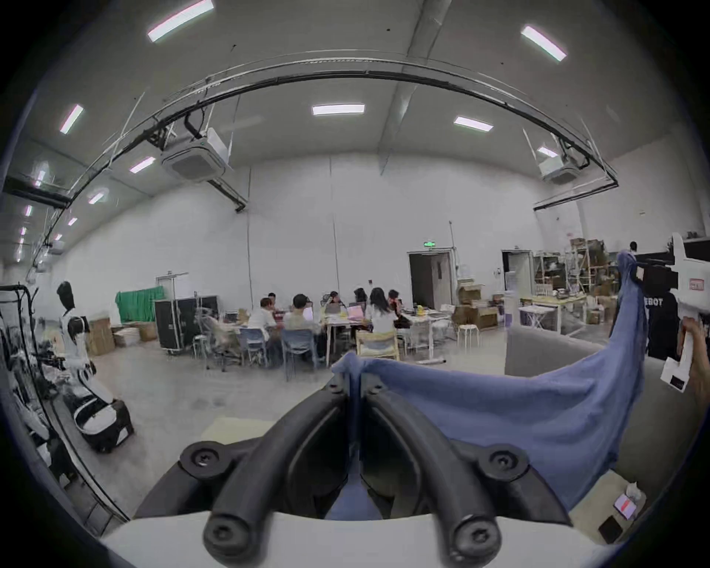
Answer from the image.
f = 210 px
How far apart are the spot at (473, 187) and the spot at (301, 238) in real space, point to point? Give it in metres.
=> 6.19 meters
What is the depth value of the spot at (473, 187)? Give it in metres.
=> 6.29 meters
From this vantage point, how far off is the spot at (364, 213)? Give it in metres.
=> 5.99 meters
